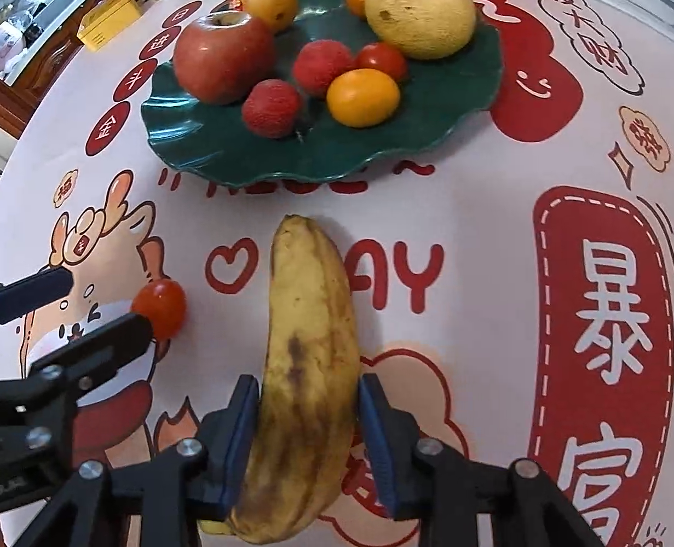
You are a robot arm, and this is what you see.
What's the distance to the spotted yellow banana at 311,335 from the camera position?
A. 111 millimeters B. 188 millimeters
A
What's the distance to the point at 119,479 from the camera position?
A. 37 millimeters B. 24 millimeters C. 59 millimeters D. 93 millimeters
C
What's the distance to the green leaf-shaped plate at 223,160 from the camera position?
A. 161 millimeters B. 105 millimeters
A
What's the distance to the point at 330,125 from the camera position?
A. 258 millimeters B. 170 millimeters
B
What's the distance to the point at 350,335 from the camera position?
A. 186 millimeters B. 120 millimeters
B
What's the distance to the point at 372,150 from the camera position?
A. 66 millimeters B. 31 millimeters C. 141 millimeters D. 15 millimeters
C
